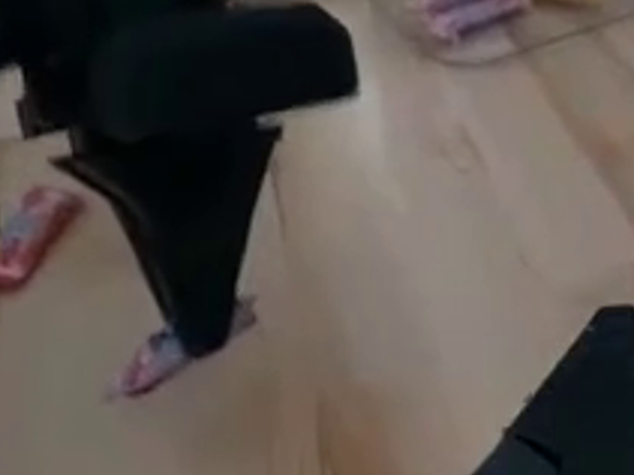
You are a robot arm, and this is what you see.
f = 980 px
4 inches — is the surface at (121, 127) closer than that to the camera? no
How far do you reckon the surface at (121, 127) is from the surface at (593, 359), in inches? About 7.0 inches, straight-line.
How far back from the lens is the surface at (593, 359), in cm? Somewhere near 8.7 centimetres.
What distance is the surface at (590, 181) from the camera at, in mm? Roughly 399 millimetres from the viewpoint.
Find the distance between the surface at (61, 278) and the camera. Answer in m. 0.434 metres from the camera.
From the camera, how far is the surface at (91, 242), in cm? That's 45.2 centimetres.
